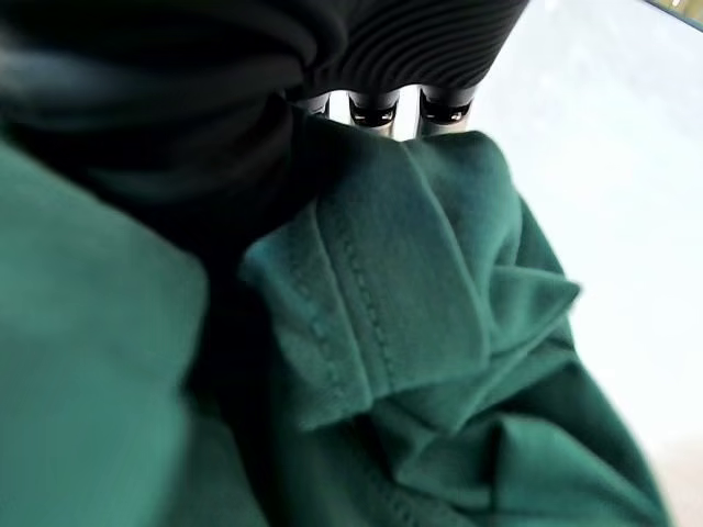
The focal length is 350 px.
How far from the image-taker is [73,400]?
0.053 metres

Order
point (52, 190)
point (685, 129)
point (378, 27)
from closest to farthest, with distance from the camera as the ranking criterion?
1. point (52, 190)
2. point (378, 27)
3. point (685, 129)

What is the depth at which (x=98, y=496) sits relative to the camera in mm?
65

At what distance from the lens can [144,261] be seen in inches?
2.51

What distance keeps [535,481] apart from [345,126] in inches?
3.80

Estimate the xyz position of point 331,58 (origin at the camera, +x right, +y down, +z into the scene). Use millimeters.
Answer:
(-1, -50, 78)

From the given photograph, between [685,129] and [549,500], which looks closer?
[549,500]

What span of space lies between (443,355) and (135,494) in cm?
6.5

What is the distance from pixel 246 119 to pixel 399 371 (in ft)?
0.201

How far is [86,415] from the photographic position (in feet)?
0.184

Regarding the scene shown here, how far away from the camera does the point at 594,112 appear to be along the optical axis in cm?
42.4

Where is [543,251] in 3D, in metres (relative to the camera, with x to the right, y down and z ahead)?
(0.057, -0.008, 0.095)

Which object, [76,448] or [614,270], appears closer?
[76,448]

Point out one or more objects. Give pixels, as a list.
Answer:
- green cloth [439, 331]

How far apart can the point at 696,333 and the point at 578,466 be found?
0.453 m

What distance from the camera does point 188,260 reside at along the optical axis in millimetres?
71

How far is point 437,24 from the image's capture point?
0.078 metres

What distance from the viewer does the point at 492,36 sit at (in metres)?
0.086
